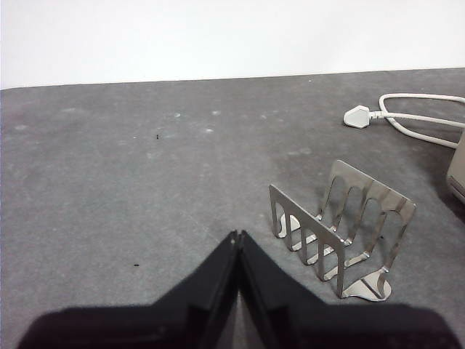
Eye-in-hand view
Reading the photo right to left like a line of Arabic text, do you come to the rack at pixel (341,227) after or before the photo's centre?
before
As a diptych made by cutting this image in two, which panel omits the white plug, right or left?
left
